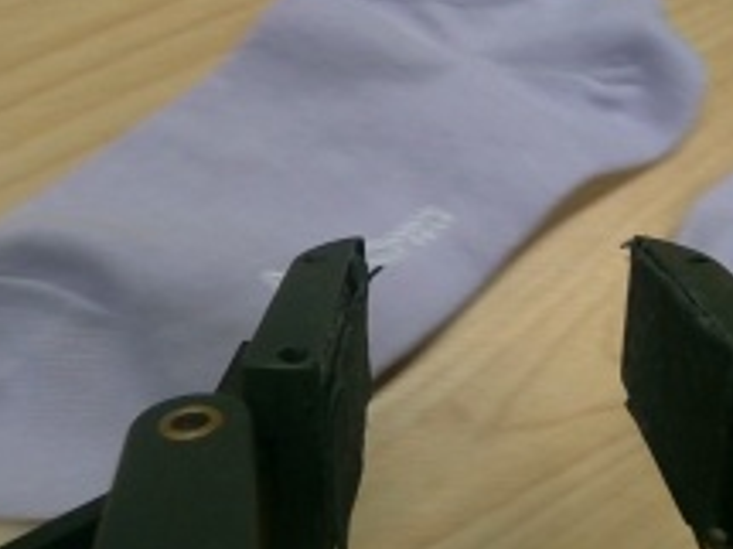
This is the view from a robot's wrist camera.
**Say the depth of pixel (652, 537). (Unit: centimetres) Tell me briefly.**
Around 14 cm.

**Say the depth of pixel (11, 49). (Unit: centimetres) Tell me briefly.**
Around 18 cm.

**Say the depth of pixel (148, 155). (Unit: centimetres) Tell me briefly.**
Around 17 cm.

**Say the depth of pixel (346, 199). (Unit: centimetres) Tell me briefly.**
Around 16 cm.

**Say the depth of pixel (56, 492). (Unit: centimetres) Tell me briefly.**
Around 13 cm.

